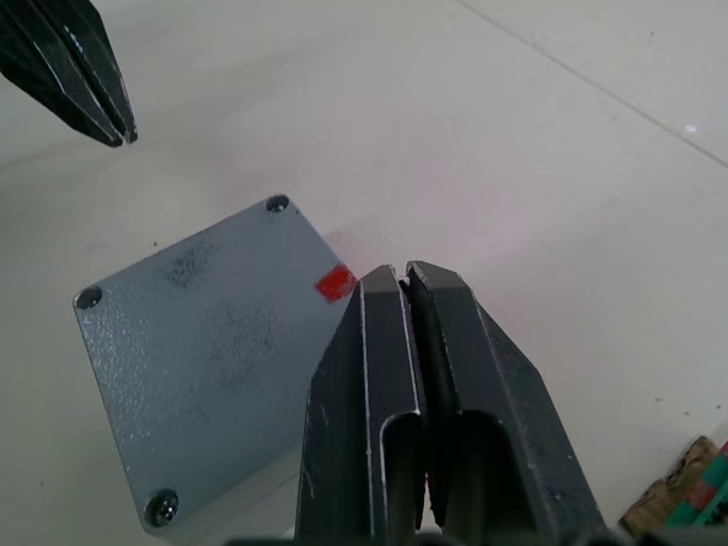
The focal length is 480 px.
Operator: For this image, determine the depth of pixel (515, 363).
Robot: 68 millimeters
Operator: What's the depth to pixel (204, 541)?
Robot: 107 millimeters
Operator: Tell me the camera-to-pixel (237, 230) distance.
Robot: 140 millimeters
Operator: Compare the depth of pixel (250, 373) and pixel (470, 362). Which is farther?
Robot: pixel (250, 373)
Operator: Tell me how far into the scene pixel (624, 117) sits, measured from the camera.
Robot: 245 millimeters
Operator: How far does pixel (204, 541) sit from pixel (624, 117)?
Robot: 259 millimeters
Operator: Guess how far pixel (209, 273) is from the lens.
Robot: 130 millimeters
